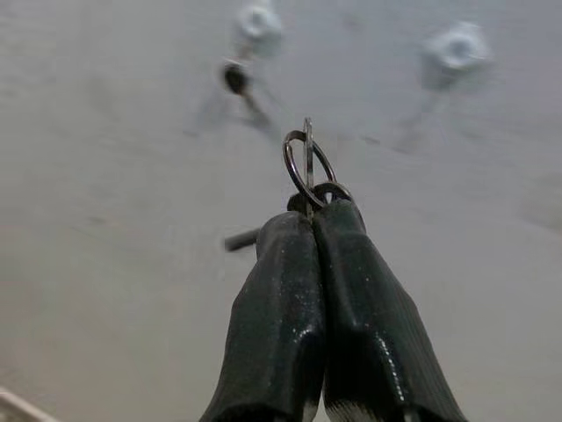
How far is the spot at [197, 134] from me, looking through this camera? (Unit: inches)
18.3in

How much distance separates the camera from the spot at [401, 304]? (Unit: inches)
2.4in

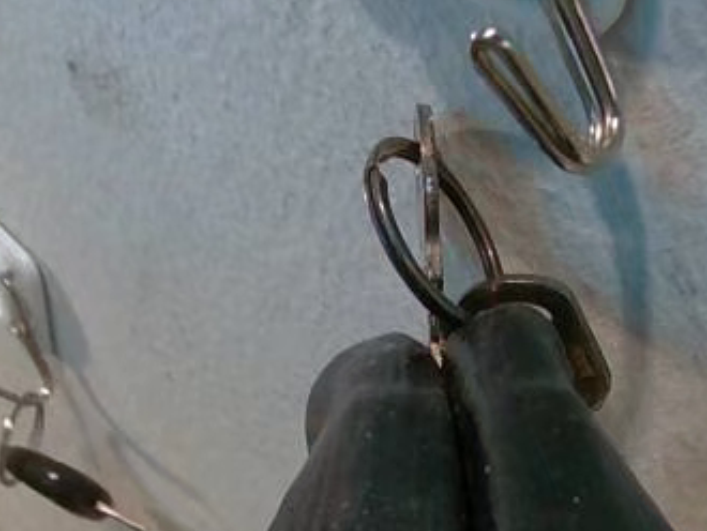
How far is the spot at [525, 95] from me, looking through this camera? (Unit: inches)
3.7in

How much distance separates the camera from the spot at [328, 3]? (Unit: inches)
5.2in

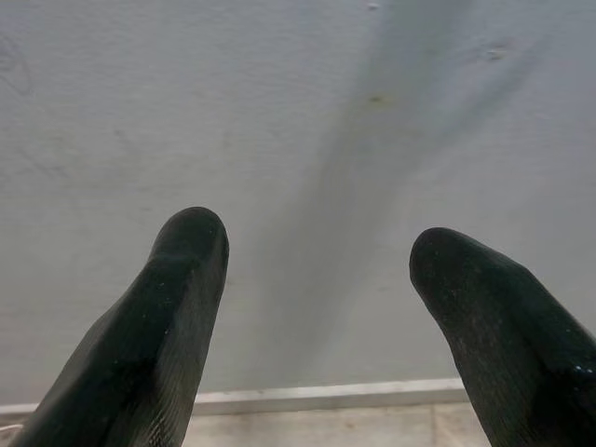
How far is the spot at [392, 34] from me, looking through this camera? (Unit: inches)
9.3in

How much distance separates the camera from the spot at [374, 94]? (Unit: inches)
10.4in

